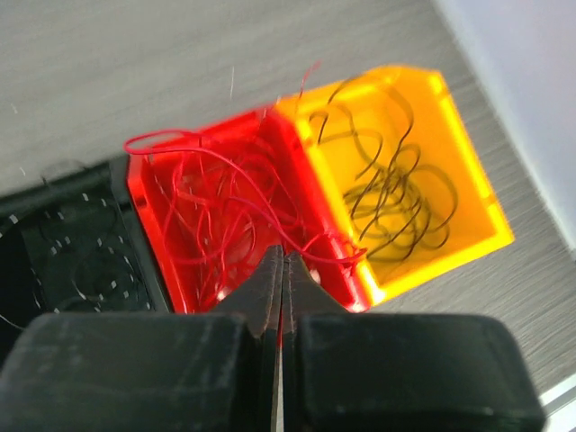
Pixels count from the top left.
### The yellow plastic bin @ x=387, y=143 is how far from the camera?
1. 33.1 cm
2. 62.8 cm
1. 33.1 cm

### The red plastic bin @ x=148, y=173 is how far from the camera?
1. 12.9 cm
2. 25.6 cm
2. 25.6 cm

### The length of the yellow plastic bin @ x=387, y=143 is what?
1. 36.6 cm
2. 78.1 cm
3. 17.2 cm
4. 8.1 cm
3. 17.2 cm

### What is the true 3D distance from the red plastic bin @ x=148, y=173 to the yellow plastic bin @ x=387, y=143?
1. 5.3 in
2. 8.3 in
2. 8.3 in

